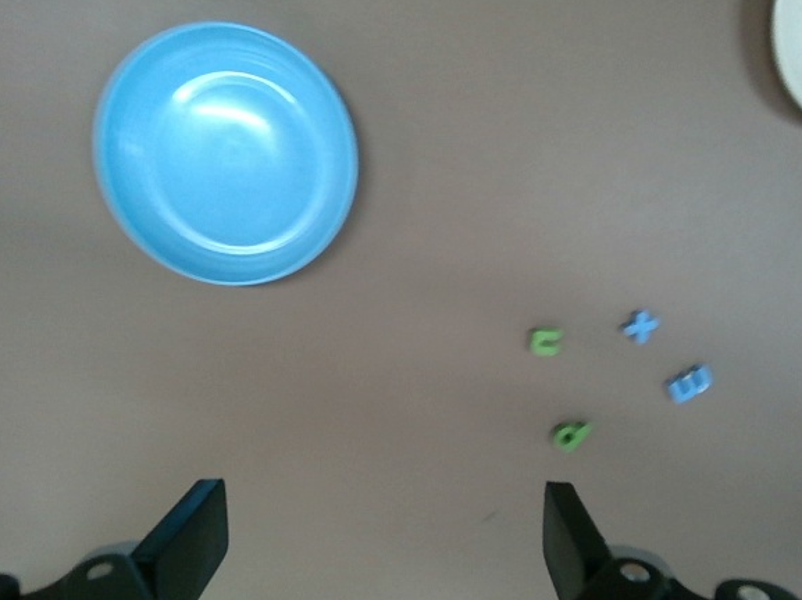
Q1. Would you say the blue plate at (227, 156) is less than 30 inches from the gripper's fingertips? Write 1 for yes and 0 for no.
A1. 1

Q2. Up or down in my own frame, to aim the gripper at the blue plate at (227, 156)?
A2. up

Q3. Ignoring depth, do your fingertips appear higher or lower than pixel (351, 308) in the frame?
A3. lower

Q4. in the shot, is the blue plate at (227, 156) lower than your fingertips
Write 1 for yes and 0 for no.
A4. 0

